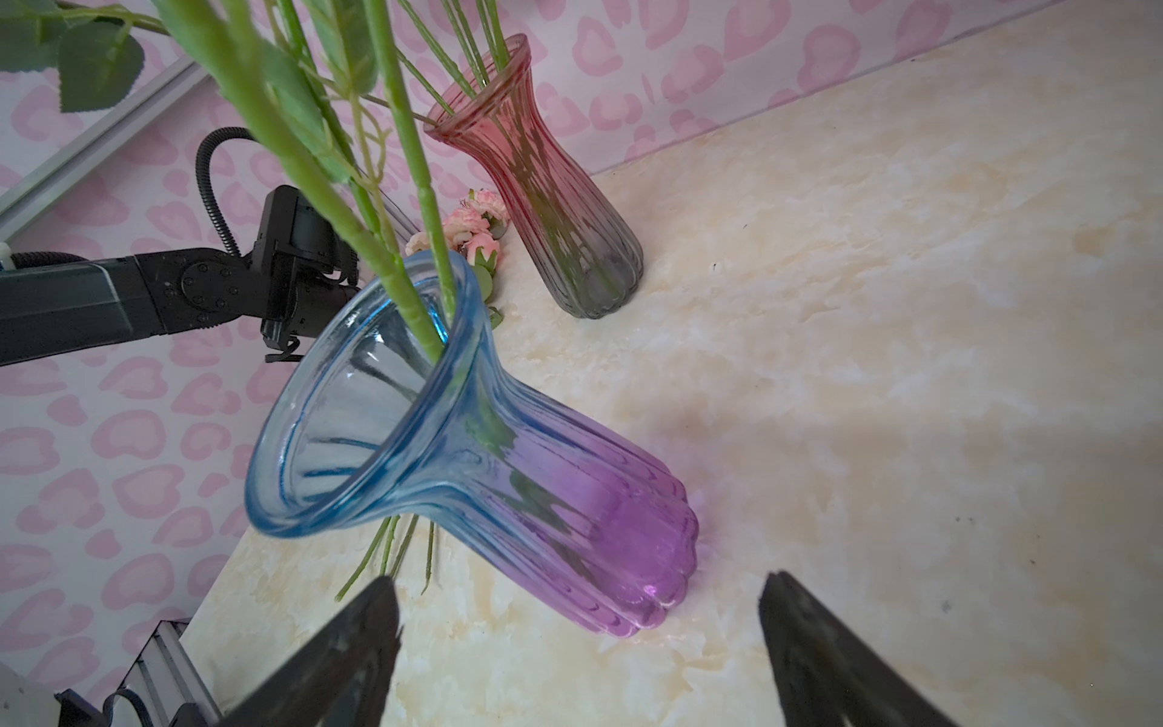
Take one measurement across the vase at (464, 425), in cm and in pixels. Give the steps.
Actual size ~ 21.1 cm
Opposite edges: (292, 374), (684, 490)
Size in pixels = sqrt((684 - 292)**2 + (490 - 374)**2) = 409 px
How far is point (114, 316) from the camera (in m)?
0.29
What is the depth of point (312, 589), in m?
0.45
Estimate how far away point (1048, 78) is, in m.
0.30
